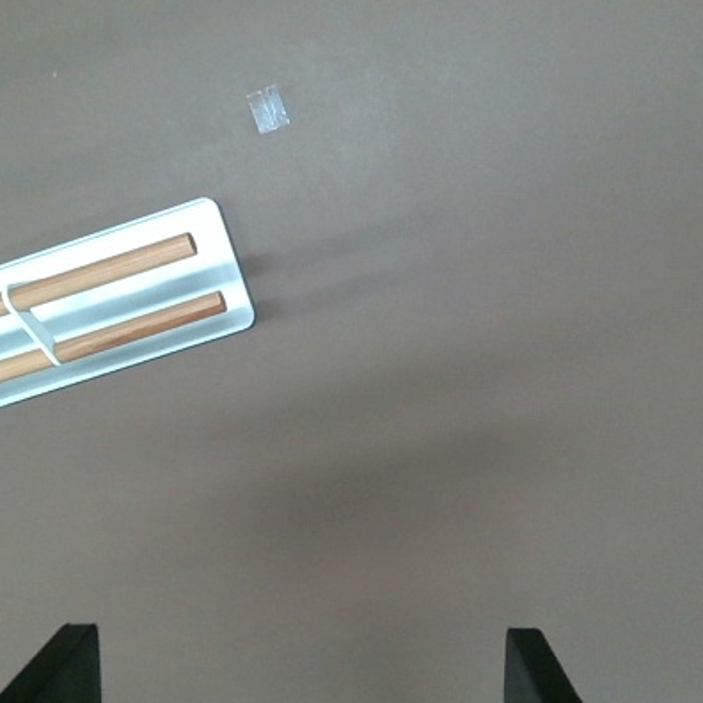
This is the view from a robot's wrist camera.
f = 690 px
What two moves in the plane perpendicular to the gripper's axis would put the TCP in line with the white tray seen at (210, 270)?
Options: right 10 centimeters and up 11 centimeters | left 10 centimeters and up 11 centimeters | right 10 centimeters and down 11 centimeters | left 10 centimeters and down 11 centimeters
left 10 centimeters and up 11 centimeters
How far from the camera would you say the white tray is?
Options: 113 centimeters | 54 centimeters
54 centimeters
